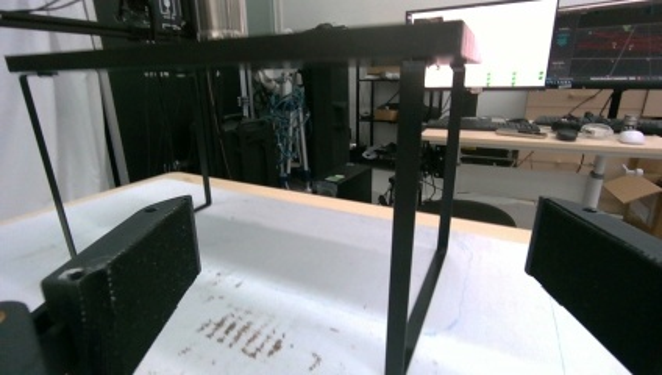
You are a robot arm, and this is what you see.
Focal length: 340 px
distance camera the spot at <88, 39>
1.59 meters
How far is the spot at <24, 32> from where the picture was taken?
1.42 meters
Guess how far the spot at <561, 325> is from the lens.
0.27 meters
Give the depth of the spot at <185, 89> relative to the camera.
2.06 meters
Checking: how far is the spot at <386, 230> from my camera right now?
0.44 meters
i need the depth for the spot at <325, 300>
0.31 meters
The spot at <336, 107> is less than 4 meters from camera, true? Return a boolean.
True
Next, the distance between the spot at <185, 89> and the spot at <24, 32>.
0.76 meters
